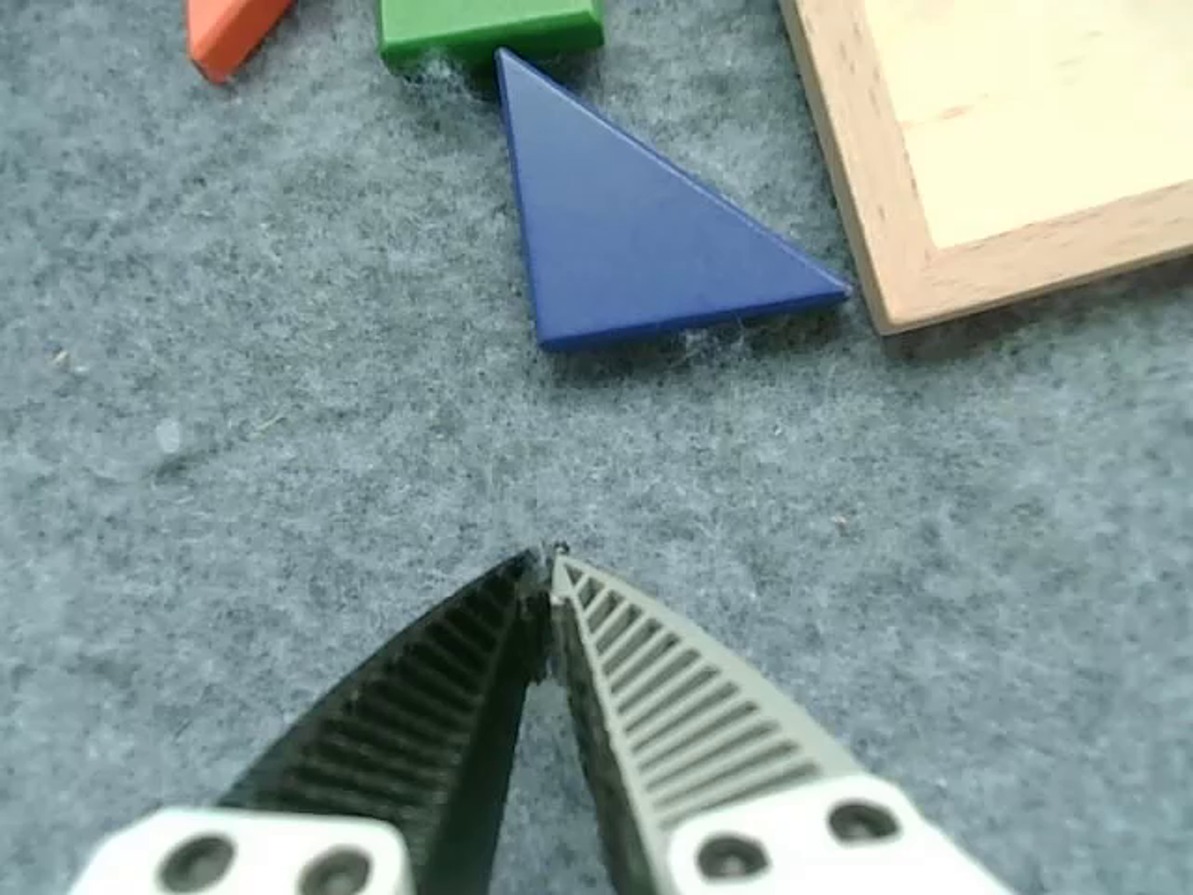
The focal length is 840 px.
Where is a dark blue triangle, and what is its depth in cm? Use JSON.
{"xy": [634, 234], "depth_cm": 12.6}
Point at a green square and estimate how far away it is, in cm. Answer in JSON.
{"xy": [487, 28], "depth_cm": 13.0}
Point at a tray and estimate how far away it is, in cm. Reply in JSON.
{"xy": [873, 189], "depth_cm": 12.4}
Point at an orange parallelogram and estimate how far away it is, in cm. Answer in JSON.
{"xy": [230, 28], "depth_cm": 13.6}
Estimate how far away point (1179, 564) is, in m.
0.126
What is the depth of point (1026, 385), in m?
0.129
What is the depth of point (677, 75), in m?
0.137
